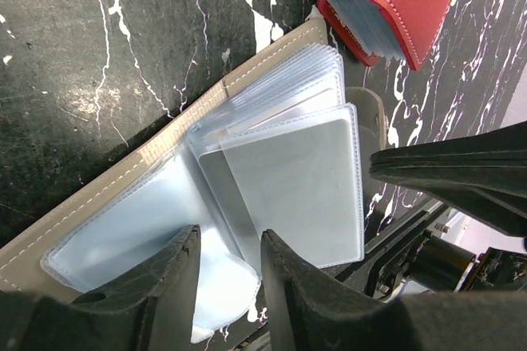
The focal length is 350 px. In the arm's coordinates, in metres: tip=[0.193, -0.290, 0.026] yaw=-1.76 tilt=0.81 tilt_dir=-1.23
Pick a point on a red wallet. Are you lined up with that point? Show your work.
Red wallet: pixel (420, 19)
Spot straight below the gripper: (224, 233)
Gap right in the image: about 0.095 m
Gap up in the image: about 0.082 m
Image right, in the arm's axes = (cos(yaw), sin(yaw)) = (cos(-1.76), sin(-1.76)) = (-0.188, -0.982)
Image up, in the arm's axes = (-sin(yaw), cos(yaw)) = (0.982, -0.188)
Move = gap right * image right + gap up * image up = 0.095 * (-0.188, -0.982) + 0.082 * (0.982, -0.188) = (0.063, -0.109) m
Goal = tip + move = (0.193, -0.290) + (0.063, -0.109) = (0.256, -0.399) m
Distance to move = sqrt(0.063^2 + (-0.109)^2) = 0.126 m
Lined up (within 0.02 m)? 0.126 >= 0.02, so no
